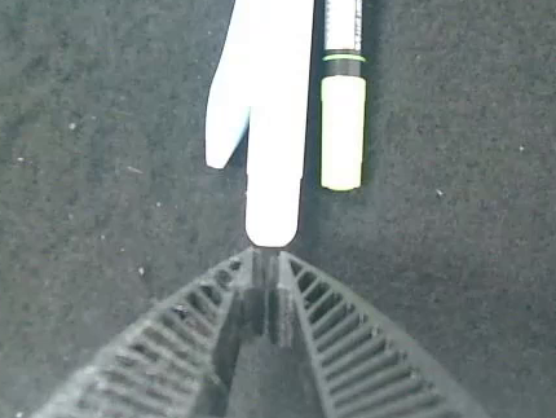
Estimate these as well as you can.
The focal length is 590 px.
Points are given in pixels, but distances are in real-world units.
From point (107,326) to point (288,390) it is 46 millimetres.
From where the picture was taken, point (153,11) is about 148 millimetres away.
Of the two, point (336,291) and point (89,225), the one nearest the camera is point (336,291).
The marker @ (342,73) and point (96,183) are 66 millimetres apart.
The z-distance from the camera to point (288,390) is 141 millimetres.
